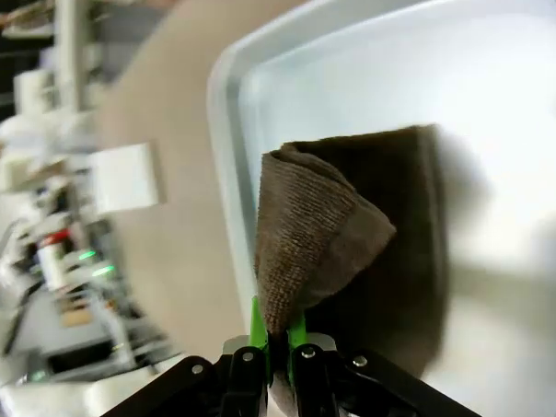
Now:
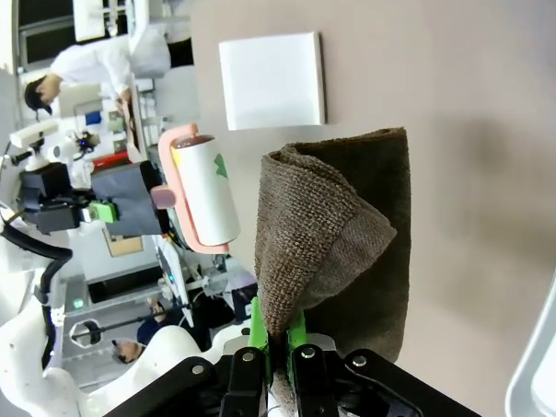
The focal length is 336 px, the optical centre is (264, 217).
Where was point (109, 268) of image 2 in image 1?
[63, 340]
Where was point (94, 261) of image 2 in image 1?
[50, 333]
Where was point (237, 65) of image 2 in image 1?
[106, 167]
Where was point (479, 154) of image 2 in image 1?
[218, 214]
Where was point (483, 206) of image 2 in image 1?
[227, 247]
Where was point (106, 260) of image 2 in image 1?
[60, 331]
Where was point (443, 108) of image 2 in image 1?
[201, 187]
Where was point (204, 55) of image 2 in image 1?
[109, 149]
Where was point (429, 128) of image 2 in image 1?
[199, 201]
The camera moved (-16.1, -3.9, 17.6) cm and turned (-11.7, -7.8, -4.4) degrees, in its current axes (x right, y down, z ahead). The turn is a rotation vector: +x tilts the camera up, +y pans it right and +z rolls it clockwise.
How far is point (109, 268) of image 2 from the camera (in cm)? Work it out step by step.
Same point in image 1: (63, 340)
Lens distortion: too large to triangulate
Depth ≈ 521.1 cm
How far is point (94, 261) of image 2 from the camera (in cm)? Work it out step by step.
Same point in image 1: (50, 333)
Lens distortion: too large to triangulate
Depth ≈ 509.9 cm
